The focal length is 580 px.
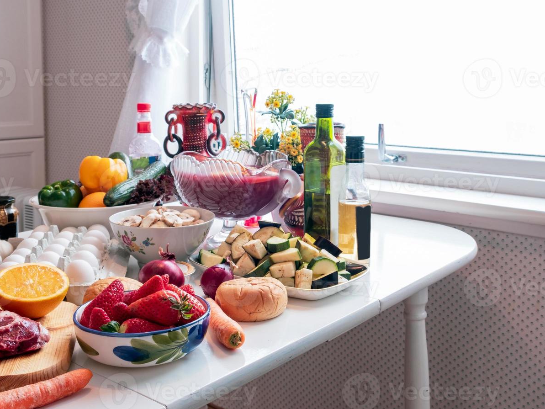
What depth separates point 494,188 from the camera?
4.81ft

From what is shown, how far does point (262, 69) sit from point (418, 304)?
1104 millimetres

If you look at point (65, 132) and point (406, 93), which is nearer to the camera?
point (406, 93)

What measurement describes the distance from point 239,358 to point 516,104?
1.06 metres

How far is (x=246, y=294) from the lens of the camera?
790 mm

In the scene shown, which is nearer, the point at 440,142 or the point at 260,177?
the point at 260,177

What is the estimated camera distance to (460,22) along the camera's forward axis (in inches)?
57.7

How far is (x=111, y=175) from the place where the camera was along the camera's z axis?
128 cm

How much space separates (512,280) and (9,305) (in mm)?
1085

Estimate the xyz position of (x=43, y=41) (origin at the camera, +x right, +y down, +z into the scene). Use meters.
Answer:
(-0.96, -0.68, 2.40)

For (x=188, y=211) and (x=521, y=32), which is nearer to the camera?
(x=188, y=211)

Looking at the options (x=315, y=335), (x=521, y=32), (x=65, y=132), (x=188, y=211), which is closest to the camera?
(x=315, y=335)

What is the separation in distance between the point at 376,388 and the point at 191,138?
840 millimetres

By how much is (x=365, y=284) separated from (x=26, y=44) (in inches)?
77.3

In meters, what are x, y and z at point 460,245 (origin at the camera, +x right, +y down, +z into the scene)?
(0.38, 0.08, 1.18)

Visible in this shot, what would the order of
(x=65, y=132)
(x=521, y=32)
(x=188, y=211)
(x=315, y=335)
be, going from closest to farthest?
(x=315, y=335) < (x=188, y=211) < (x=521, y=32) < (x=65, y=132)

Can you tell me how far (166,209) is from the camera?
1066 millimetres

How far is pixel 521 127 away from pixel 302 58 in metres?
0.70

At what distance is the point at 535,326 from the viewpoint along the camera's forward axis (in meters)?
1.33

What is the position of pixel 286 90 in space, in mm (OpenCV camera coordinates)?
(44, -371, 1871)

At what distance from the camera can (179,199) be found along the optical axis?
1304 mm

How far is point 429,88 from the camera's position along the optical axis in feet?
5.07

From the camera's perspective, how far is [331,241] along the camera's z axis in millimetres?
1054
